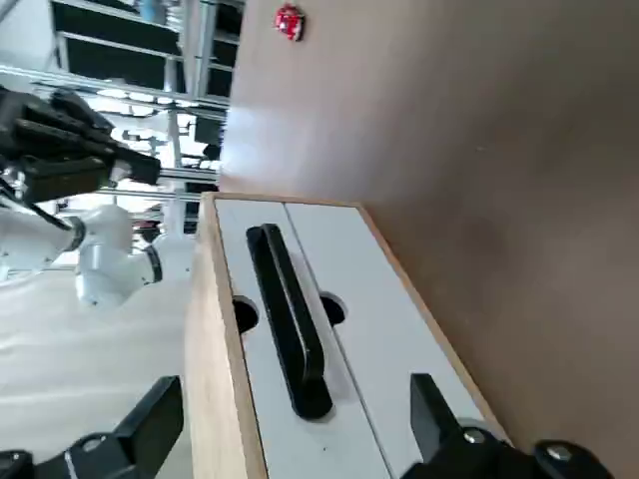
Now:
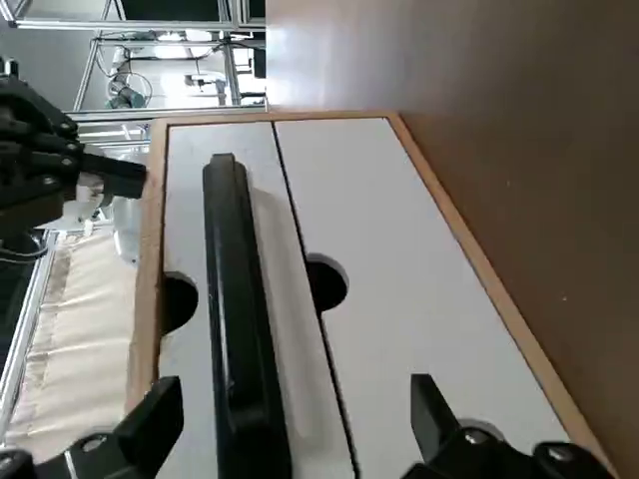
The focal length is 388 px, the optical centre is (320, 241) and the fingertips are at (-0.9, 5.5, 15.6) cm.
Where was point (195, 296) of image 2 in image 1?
[253, 312]
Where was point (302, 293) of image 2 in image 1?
[321, 313]
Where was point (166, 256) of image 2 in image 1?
[233, 285]
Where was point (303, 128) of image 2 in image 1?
[304, 209]
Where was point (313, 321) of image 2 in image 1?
[329, 329]
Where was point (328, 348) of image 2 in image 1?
[340, 345]
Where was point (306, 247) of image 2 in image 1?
[319, 287]
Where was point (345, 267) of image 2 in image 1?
[343, 301]
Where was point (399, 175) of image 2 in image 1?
[368, 246]
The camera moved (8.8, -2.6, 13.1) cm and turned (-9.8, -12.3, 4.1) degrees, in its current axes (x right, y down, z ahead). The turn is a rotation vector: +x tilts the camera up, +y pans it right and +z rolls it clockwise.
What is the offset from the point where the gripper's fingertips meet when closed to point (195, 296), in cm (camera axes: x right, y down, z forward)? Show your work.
Same point in image 1: (253, 312)
Lens distortion: small
With the camera's turn undone = (253, 312) rotated by (9.8, 12.3, -4.1) degrees = (340, 246)
Parallax in x = 340 - 195 = 145 px
Pixels from centre = 340 - 320 = 20 px
Depth = (focal length × move right - pixels from centre × move ahead) / parallax = (388 × 8.8 - 20 × 13.1) / 145 = (3414.4 - 262) / 145 = 3152.4 / 145 = 21.7 cm
Right of the camera = (x - centre x) × depth / focal length = (195 - 320) × 21.7 / 388 = -7.0 cm
Down from the camera = (y - centre y) × depth / focal length = (296 - 241) × 21.7 / 388 = 3.1 cm
From the fingertips = (right, down, depth) - fingertips = (-7.0, 3.1, 21.7) - (-0.9, 5.5, 15.6) = (-6.1, -2.4, 6.1) cm
Is that point where the fingertips would close? no
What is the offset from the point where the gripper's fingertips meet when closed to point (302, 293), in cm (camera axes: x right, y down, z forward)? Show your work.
Same point in image 1: (321, 313)
Lens distortion: small
With the camera's turn undone = (321, 313) rotated by (9.8, 12.3, -4.1) degrees = (408, 243)
Parallax in x = 408 - 302 = 106 px
Pixels from centre = 408 - 320 = 88 px
Depth = (focal length × move right - pixels from centre × move ahead) / parallax = (388 × 8.8 - 88 × 13.1) / 106 = (3414.4 - 1152.8) / 106 = 2261.6 / 106 = 21.3 cm
Right of the camera = (x - centre x) × depth / focal length = (302 - 320) × 21.3 / 388 = -1.0 cm
Down from the camera = (y - centre y) × depth / focal length = (293 - 241) × 21.3 / 388 = 2.9 cm
From the fingertips = (right, down, depth) - fingertips = (-1.0, 2.9, 21.3) - (-0.9, 5.5, 15.6) = (-0.1, -2.6, 5.7) cm
Is that point where the fingertips would close? no
